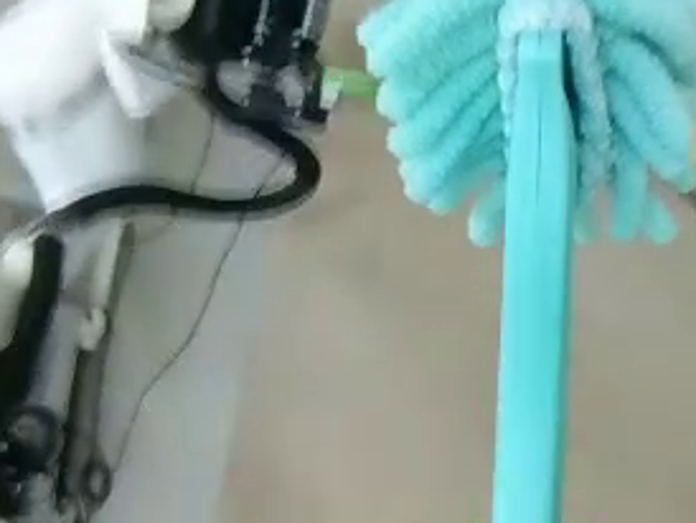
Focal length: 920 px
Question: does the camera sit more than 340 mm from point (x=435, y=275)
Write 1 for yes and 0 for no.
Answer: 1

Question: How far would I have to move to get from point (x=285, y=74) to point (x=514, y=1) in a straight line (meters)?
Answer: It's about 0.503 m.

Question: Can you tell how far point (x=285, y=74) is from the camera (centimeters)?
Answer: About 61.2 cm.

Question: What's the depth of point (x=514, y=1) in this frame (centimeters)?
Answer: 12.1 cm, roughly.

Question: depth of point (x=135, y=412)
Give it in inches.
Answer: I'd say 86.0 in.

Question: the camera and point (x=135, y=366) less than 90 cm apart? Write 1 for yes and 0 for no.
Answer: 0

